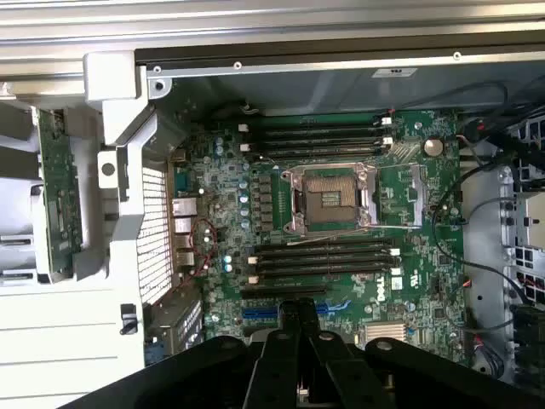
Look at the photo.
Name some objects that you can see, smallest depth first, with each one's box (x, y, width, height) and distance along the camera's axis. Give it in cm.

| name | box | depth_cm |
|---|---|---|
| black cable | [395, 81, 114, 29] | 27.4 |
| black cable | [483, 75, 62, 49] | 31.9 |
| green circuit board card | [37, 111, 45, 167] | 31.9 |
| black cable | [521, 178, 24, 14] | 33.0 |
| black cable | [484, 101, 61, 32] | 33.3 |
| black cable | [508, 162, 14, 31] | 35.1 |
| green computer motherboard | [174, 111, 292, 252] | 35.7 |
| black cable | [474, 339, 31, 39] | 35.9 |

